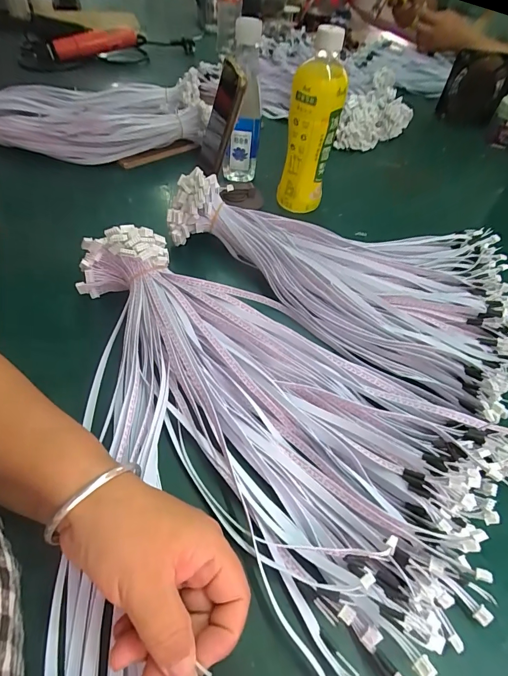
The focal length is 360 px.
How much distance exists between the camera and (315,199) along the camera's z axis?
1.725 ft

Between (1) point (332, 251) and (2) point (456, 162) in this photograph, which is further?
(2) point (456, 162)

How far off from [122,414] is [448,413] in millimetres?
274

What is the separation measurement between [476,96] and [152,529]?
3.053 feet

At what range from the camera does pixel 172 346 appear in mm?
322

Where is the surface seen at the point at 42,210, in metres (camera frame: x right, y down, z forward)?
(-0.359, -0.217, 0.620)

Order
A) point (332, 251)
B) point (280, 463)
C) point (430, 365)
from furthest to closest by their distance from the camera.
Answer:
1. point (332, 251)
2. point (430, 365)
3. point (280, 463)

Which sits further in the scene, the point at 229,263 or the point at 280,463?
the point at 229,263

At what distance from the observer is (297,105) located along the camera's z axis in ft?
1.410

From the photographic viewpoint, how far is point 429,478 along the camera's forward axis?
0.847 feet

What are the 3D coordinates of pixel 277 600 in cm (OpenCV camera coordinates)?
(1.5, 17.4, 24.1)

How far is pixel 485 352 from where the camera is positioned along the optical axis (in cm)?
35.7

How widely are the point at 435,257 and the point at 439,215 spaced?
0.304 m

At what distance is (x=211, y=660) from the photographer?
7.26 inches

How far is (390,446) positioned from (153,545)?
0.603ft

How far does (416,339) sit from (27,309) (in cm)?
40.5

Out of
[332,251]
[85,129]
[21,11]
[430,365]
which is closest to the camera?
[430,365]

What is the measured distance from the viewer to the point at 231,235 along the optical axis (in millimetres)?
437

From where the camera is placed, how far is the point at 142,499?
0.207 m

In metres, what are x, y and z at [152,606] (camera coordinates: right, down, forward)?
(-0.049, 0.130, 0.176)

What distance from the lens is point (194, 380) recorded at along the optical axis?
30.6 centimetres

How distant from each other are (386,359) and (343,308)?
0.071 metres

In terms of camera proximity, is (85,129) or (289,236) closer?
(289,236)
